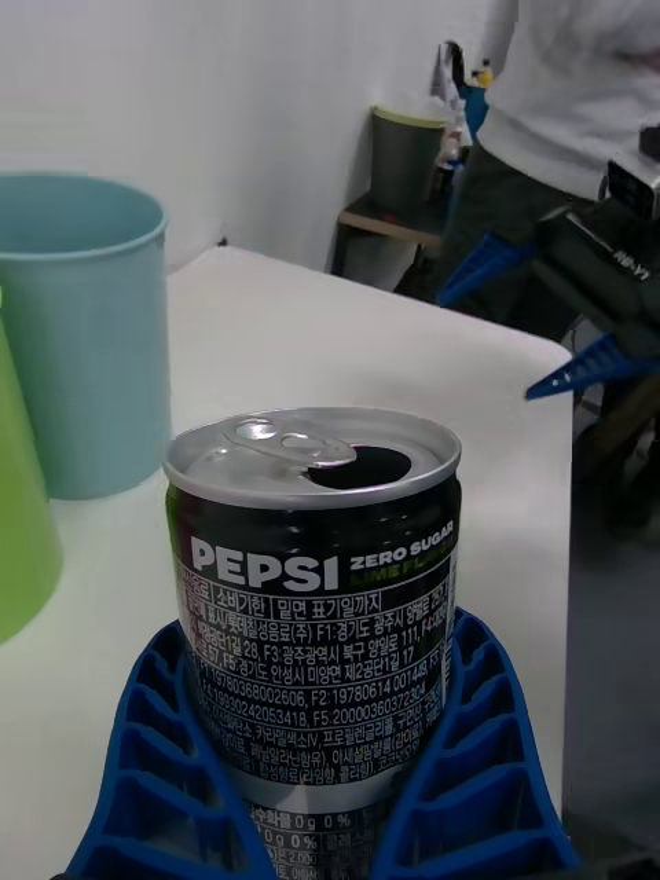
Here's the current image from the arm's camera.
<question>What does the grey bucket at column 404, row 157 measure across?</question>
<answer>0.17 m</answer>
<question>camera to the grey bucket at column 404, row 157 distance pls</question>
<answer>1.45 m</answer>
